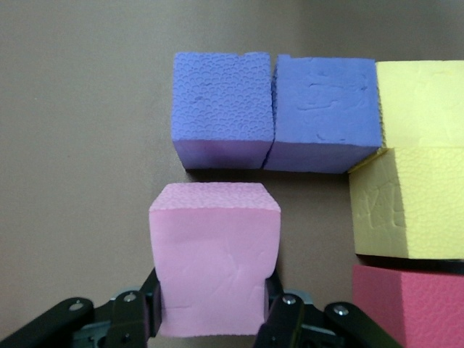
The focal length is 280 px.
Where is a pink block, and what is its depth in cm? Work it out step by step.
Pixel: (214, 231)
Edge pixels: (154, 259), (275, 259)
Span in pixels = 275 - 154 = 121 px
Real span: about 5.5 cm
Depth = focal length * real span / span in pixels = 280 * 5.5 / 121 = 12.7 cm
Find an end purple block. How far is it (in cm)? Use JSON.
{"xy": [222, 123], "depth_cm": 16.1}
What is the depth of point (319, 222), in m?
0.208
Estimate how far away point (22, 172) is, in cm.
21.5
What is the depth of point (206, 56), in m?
0.172
